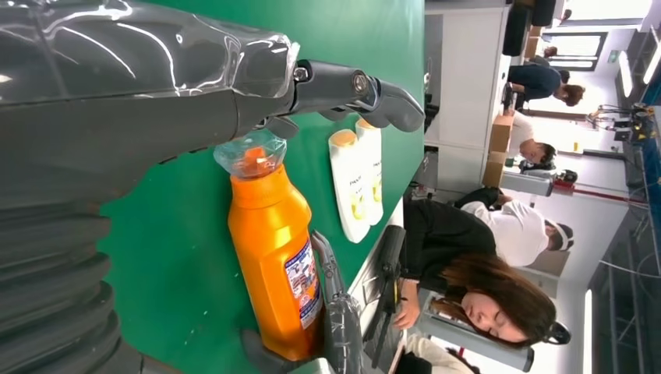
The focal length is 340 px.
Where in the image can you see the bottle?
(275, 249)

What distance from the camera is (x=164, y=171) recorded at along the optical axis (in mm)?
245

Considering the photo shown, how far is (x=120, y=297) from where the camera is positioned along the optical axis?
0.762 feet
